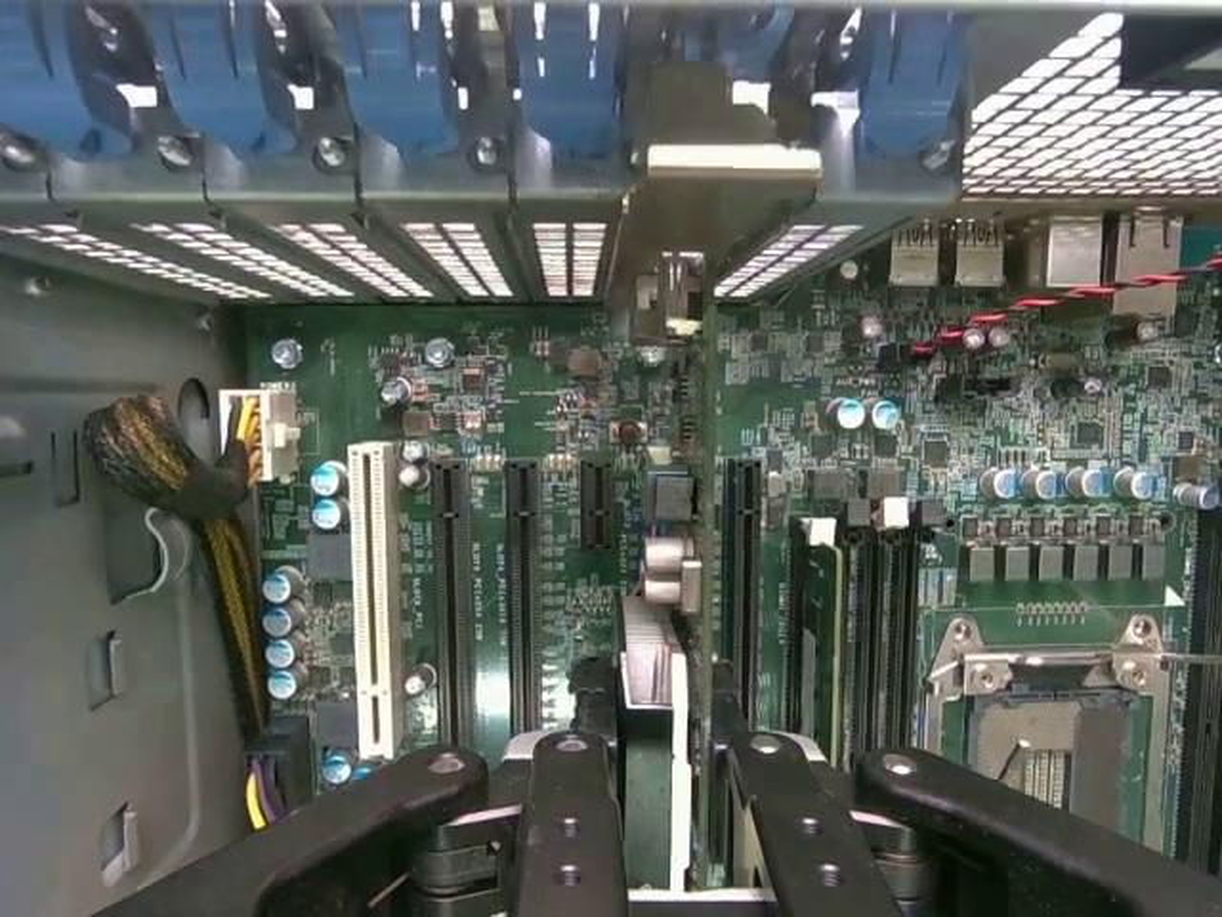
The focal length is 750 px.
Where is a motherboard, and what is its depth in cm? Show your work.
Position in the image: (957, 562)
Edges: (261, 525), (1193, 566)
Size in pixels = √((1193 - 261)² + (566 - 525)²) = 933 px
Physical size ≈ 27.5 cm
Depth = focal length × physical size / size in pixels = 750 × 27.5 / 933 = 22.1 cm
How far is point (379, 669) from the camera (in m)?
0.204
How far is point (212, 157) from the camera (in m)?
0.098
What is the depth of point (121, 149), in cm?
9.6
